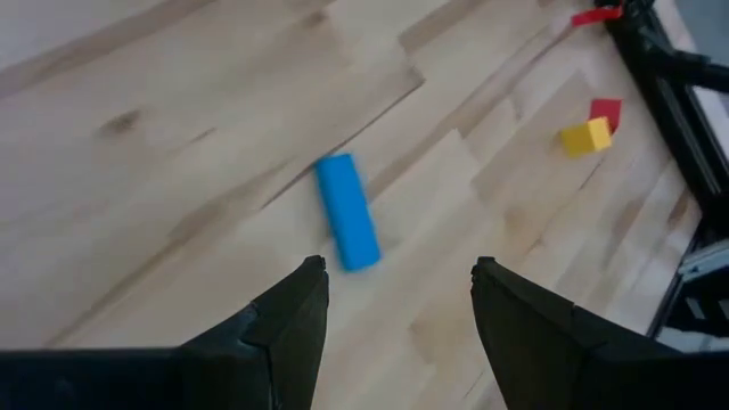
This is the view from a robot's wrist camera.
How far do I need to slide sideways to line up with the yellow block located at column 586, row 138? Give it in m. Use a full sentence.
The side offset from the fingertips to the yellow block located at column 586, row 138 works out to 0.20 m to the right.
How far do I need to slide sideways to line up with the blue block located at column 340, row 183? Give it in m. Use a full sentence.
The side offset from the fingertips to the blue block located at column 340, row 183 works out to 0.03 m to the left.
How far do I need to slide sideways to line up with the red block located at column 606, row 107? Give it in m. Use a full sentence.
The side offset from the fingertips to the red block located at column 606, row 107 works out to 0.25 m to the right.
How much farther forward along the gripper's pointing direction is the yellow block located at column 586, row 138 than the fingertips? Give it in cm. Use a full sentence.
Moving straight along its axis, the tool tip reaches the level of the yellow block located at column 586, row 138 after 26 cm.
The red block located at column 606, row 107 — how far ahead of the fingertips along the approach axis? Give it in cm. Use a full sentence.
Depth-wise, along the approach, the red block located at column 606, row 107 lies in front of the fingers by 31 cm.
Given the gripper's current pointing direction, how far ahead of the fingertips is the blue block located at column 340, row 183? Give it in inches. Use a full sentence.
Along the gripper's pointing direction, the blue block located at column 340, row 183 lies ahead of the fingertips by 5 in.
